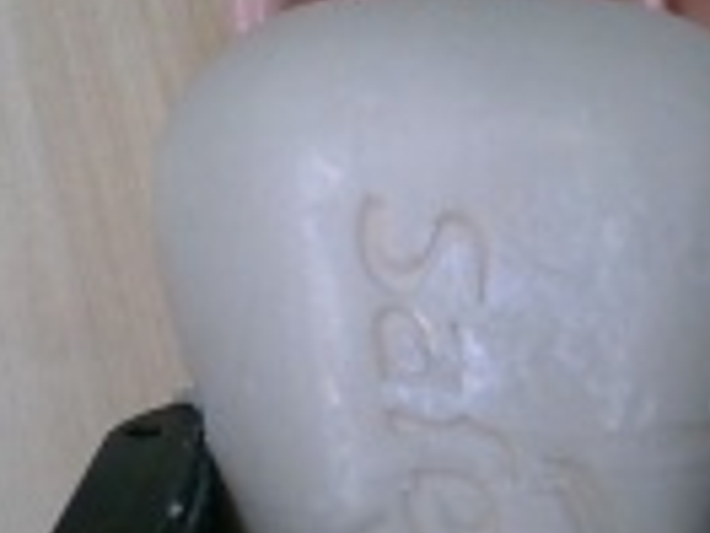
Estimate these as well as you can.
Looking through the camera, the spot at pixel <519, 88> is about 2.9 inches away.
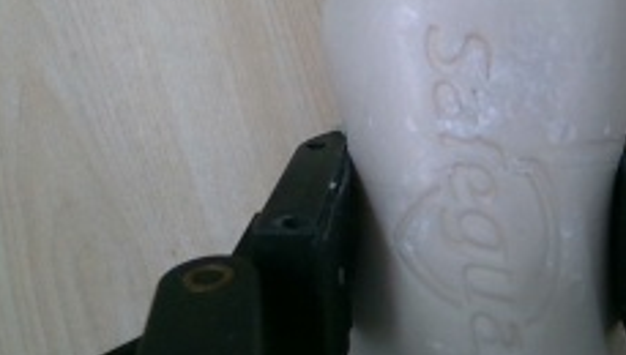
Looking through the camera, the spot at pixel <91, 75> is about 7.2 inches away.
